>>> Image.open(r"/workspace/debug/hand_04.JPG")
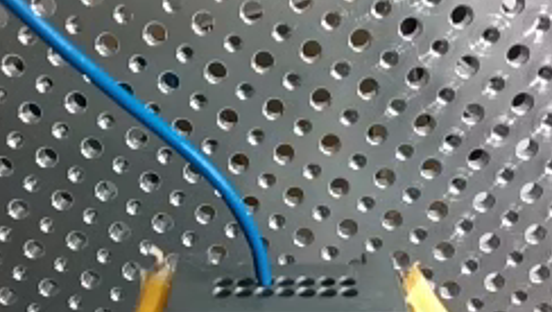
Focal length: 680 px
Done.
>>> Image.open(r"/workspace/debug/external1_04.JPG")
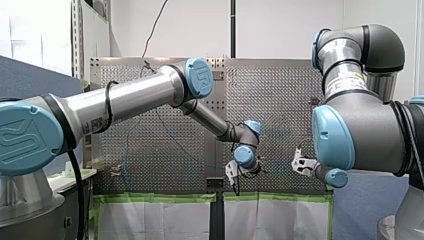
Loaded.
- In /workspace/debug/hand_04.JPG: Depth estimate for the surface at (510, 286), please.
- 30.9cm
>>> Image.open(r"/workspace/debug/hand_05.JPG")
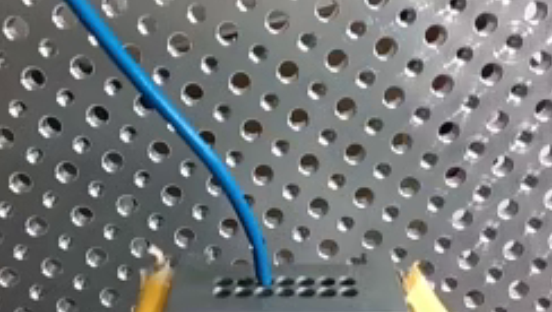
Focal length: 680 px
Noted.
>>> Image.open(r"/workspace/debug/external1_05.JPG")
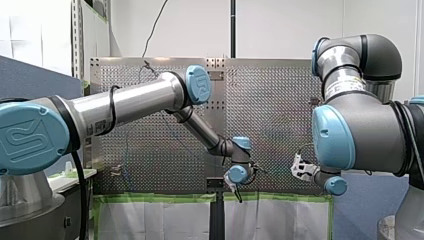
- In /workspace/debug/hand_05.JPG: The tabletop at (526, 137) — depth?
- 29.3cm
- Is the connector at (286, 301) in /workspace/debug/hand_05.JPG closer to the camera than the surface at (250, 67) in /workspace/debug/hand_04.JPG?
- Yes
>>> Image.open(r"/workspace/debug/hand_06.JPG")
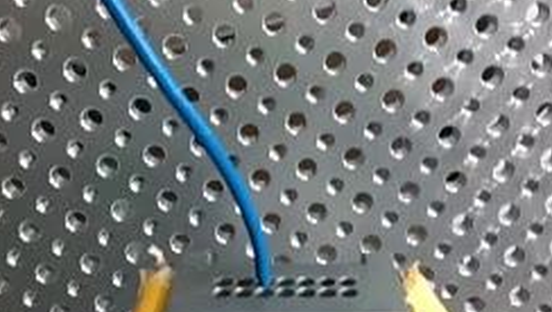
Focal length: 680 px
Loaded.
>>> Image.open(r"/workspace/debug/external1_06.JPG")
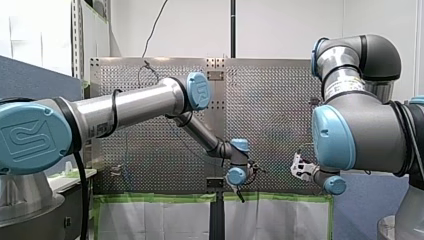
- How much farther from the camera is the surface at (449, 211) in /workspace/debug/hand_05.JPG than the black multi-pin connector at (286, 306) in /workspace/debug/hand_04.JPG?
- 17.5cm
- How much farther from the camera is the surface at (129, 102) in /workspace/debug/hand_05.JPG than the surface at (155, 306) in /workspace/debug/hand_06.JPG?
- 15.0cm
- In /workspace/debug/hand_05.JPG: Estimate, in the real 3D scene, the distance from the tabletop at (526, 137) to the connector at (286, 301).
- 20.2cm
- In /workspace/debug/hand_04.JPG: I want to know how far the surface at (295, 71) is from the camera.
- 28.1cm
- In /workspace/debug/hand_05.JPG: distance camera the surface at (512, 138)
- 28.9cm
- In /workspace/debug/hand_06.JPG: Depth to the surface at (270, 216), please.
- 29.4cm
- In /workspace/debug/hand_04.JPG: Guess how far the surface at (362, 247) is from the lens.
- 30.5cm
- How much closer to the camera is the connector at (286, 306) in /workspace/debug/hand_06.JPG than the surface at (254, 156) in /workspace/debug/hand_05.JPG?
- 16.6cm
